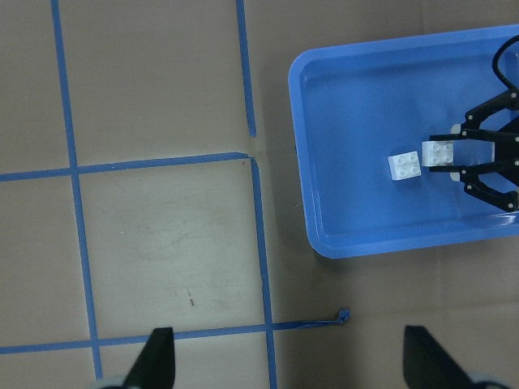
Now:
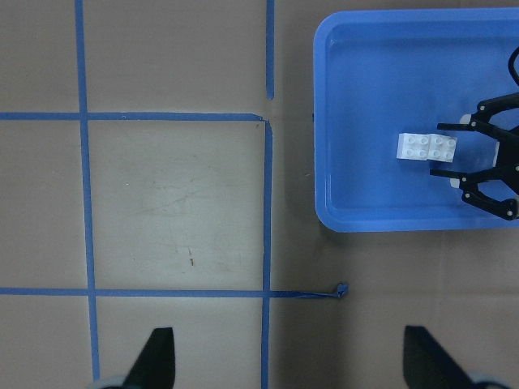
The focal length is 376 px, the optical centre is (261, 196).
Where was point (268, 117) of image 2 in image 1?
[252, 153]
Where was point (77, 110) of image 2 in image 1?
[67, 166]
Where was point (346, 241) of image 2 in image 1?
[342, 267]
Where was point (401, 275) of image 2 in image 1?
[400, 295]
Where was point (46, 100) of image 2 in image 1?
[37, 159]
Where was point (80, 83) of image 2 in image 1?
[69, 139]
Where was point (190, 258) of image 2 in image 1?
[190, 298]
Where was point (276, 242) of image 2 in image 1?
[273, 275]
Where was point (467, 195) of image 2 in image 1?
moved
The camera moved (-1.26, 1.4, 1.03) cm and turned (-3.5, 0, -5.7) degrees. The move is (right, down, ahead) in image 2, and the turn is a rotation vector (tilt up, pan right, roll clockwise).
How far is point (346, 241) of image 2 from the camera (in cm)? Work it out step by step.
In image 1: (342, 267)
Lens distortion: small
Corrected for the turn = (342, 267) rotated by (3.5, 0, 5.7) degrees = (335, 251)
Shift in x = 335 - 346 = -11 px
Pixels from centre = 335 - 261 = 74 px
Depth = (focal length · move right - pixels from centre · move ahead) / shift = (376 · (-1.26) - 74 · 1.03) / (-11) = (-473.76 - 76.22) / (-11) = -549.98 / (-11) = 50.0 cm
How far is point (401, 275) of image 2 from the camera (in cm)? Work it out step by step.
In image 1: (400, 295)
Lens distortion: small
Corrected for the turn = (400, 295) rotated by (3.5, 0, 5.7) degrees = (389, 284)
Shift in x = 389 - 401 = -12 px
Pixels from centre = 389 - 261 = 128 px
Depth = (focal length · move right - pixels from centre · move ahead) / shift = (376 · (-1.26) - 128 · 1.03) / (-12) = (-473.76 - 131.84) / (-12) = -605.6 / (-12) = 50.5 cm
